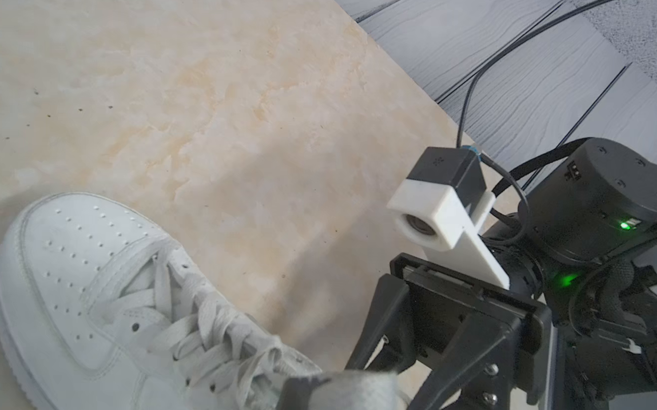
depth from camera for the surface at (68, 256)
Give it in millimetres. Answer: approx. 163mm
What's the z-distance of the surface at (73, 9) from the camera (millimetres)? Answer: approx. 303mm
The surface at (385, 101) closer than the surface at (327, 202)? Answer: no
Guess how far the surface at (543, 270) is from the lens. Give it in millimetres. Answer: approx. 244mm
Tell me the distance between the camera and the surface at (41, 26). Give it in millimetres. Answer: approx. 275mm
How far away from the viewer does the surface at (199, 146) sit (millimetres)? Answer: approx. 304mm
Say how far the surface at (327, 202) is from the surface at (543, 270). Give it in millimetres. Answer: approx. 191mm
